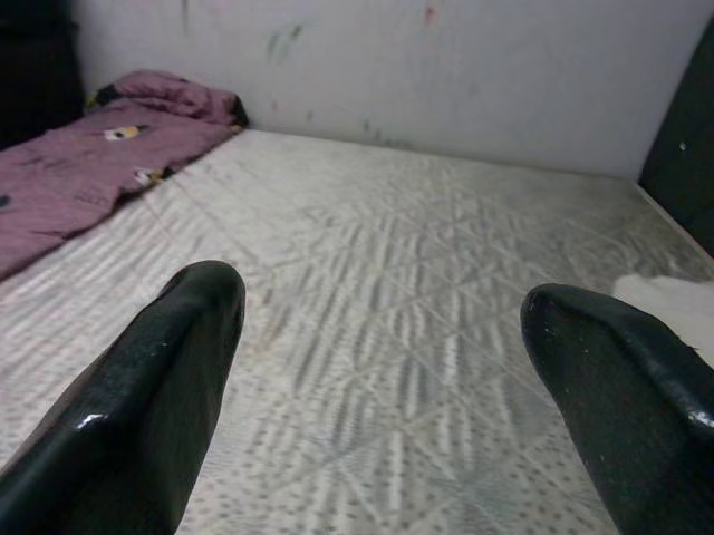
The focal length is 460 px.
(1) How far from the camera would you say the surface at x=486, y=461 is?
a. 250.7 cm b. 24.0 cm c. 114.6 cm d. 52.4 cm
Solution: d. 52.4 cm
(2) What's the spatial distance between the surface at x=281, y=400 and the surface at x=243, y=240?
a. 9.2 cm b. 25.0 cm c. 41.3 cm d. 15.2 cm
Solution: c. 41.3 cm
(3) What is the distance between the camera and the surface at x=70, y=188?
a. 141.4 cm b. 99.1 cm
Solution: b. 99.1 cm
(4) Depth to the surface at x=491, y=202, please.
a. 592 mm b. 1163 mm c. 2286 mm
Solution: b. 1163 mm
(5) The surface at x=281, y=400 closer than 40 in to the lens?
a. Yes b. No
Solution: a. Yes
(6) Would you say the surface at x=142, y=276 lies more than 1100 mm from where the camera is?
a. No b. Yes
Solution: a. No
